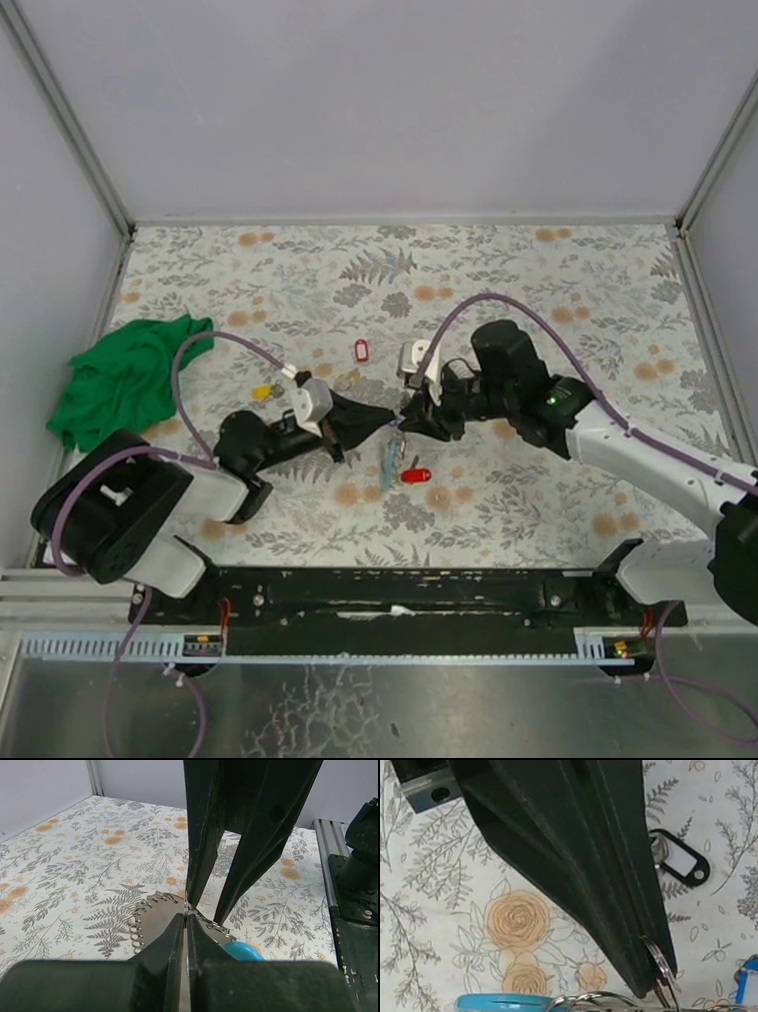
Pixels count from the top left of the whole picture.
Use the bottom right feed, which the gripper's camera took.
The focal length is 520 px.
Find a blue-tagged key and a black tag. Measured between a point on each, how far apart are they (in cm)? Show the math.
Blue-tagged key: pixel (754, 983), depth ~ 31.0 cm
Black tag: pixel (680, 858), depth ~ 32.7 cm
Gap in the image plane ~ 8.9 cm
Depth gap = 32.7 - 31.0 = 1.7 cm
Total distance = sqrt(gap in the image plane**2 + depth gap**2) = sqrt(8.9**2 + 1.7**2) = 9.1 cm
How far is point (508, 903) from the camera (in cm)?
31.8
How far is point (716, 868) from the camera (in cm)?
32.9
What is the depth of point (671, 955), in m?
0.143
